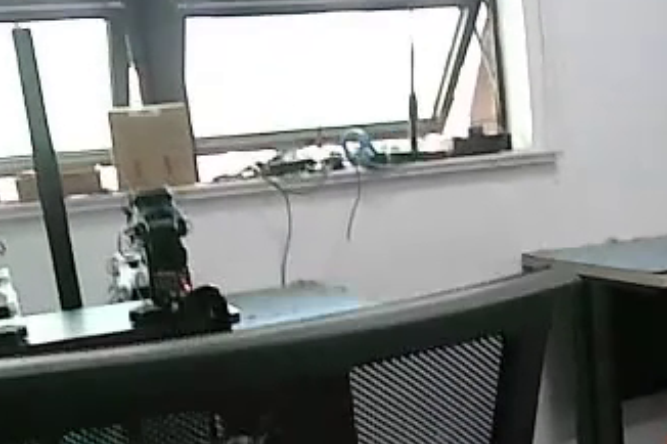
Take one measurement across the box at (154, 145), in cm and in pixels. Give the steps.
Actual size ≈ 15.5 cm
Endpoints: (114, 150), (193, 142)
Size in the image = √((193 − 114)² + (150 − 142)²) = 79 px
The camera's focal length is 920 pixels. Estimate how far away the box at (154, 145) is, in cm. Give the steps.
Distance = focal length × actual size ÷ size in the image = 920 × 15.5 ÷ 79 = 180.5 cm
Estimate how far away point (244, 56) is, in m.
2.00
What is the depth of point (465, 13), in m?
2.15
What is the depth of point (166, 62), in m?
1.91
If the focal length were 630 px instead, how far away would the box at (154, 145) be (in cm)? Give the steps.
Distance = focal length × actual size ÷ size in the image = 630 × 15.5 ÷ 79 = 123.6 cm
